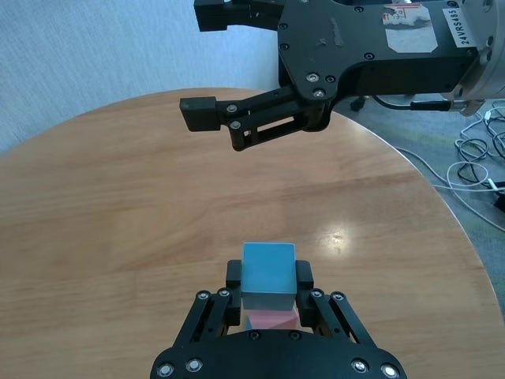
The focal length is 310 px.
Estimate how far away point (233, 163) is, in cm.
37.7
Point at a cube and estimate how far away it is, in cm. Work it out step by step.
Pixel: (269, 272)
Opposite edges: (269, 242), (269, 309)
Span in the image = 309 - 242 = 67 px
True span ≈ 3.7 cm
Depth = focal length * true span / span in the image = 310 * 3.7 / 67 = 17.1 cm
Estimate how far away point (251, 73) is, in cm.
119.8
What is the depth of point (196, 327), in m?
0.13
